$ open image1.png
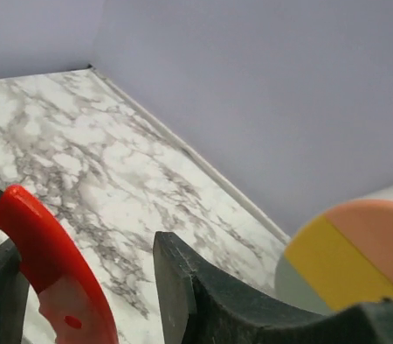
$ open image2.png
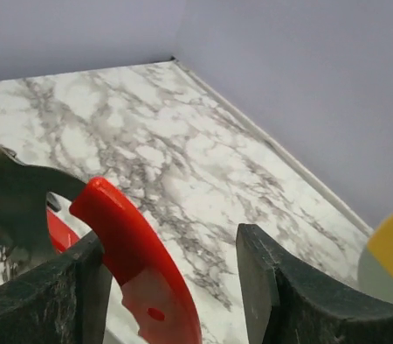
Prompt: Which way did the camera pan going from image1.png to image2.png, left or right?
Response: Left.

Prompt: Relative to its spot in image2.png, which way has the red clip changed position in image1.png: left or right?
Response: Left.

